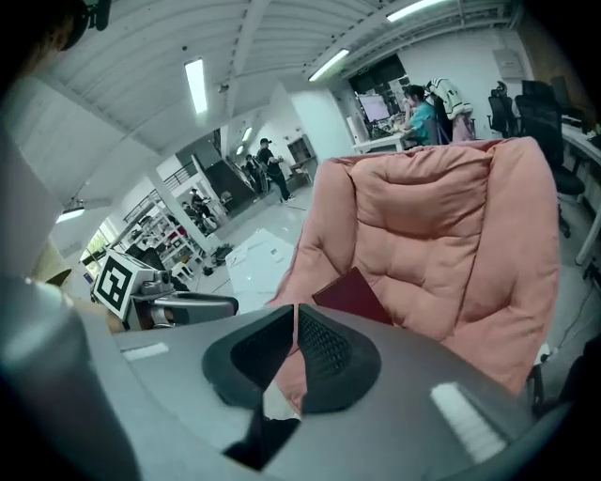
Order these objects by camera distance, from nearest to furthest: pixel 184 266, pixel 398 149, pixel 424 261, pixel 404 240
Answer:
1. pixel 424 261
2. pixel 404 240
3. pixel 398 149
4. pixel 184 266

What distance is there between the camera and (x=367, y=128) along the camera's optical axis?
1.36 meters

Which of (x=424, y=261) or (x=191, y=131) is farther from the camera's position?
(x=191, y=131)

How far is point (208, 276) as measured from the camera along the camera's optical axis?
7.559 feet

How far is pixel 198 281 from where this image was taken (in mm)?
2364

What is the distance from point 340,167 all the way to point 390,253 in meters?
0.31

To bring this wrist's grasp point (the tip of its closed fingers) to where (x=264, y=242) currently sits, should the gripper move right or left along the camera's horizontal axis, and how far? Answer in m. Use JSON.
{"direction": "left", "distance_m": 0.283}

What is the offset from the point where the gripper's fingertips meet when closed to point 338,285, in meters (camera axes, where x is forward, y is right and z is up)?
(0.273, 0.124, -0.087)

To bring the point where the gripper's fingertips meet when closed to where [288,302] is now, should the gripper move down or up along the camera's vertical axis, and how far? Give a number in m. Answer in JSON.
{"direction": "down", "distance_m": 0.148}

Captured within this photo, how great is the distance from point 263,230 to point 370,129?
1.75 m

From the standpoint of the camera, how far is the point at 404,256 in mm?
328

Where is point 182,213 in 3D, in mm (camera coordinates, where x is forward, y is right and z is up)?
(3078, -2961, 559)

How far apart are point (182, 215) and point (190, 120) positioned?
2.30 metres

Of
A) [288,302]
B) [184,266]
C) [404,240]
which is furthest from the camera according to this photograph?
[184,266]

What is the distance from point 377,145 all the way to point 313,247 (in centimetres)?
143.1

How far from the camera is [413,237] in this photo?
1.024 ft

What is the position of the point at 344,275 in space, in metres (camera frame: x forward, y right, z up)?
(0.387, 0.135, -0.116)

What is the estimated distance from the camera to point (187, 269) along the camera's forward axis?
8.575 ft

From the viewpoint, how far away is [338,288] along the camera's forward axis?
376 mm

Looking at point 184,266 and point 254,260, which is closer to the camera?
point 254,260

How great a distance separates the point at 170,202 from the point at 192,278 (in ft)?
6.59

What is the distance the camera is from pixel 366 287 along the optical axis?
0.37 m

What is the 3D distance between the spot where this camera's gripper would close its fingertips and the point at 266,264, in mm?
869

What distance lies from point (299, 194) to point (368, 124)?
7.981 feet

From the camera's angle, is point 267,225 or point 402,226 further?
point 267,225

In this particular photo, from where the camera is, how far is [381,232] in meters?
0.38

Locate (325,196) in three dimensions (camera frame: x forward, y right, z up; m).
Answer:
(0.431, 0.089, 0.121)
